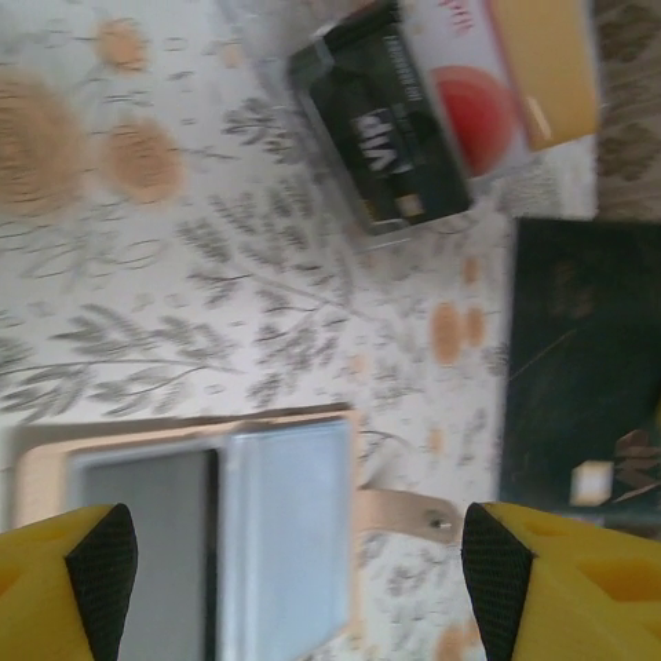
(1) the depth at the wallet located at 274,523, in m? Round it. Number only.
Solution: 0.21
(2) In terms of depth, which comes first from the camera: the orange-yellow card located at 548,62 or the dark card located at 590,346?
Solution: dark card
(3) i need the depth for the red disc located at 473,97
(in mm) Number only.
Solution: 222
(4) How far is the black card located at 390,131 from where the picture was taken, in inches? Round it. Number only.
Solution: 9
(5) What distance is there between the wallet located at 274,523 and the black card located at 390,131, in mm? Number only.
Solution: 168
